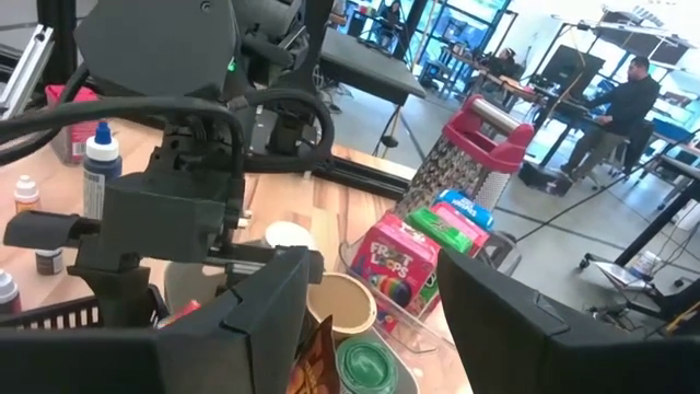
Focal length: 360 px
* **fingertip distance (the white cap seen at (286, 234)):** 21.4 centimetres
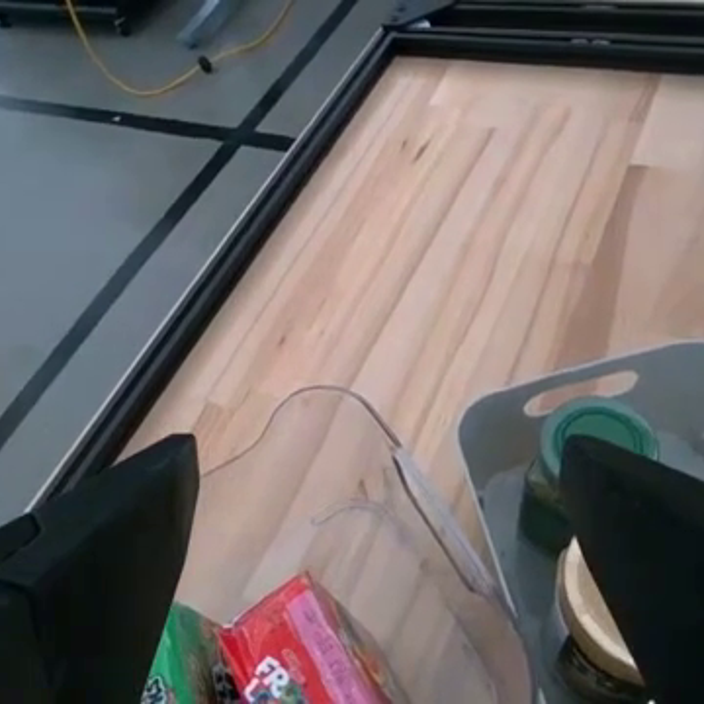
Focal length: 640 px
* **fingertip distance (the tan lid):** 14.9 centimetres
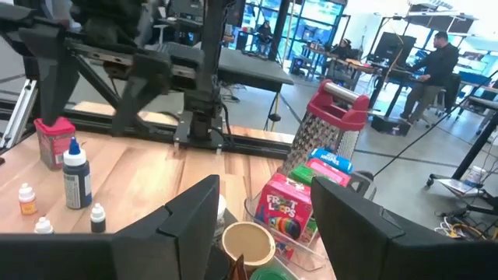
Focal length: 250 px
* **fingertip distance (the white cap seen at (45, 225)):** 34.3 centimetres
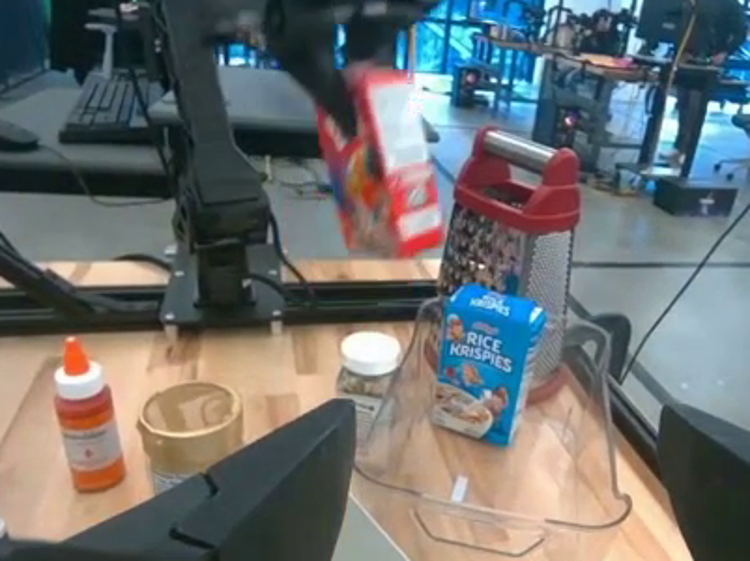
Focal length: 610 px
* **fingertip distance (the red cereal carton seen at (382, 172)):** 32.7 centimetres
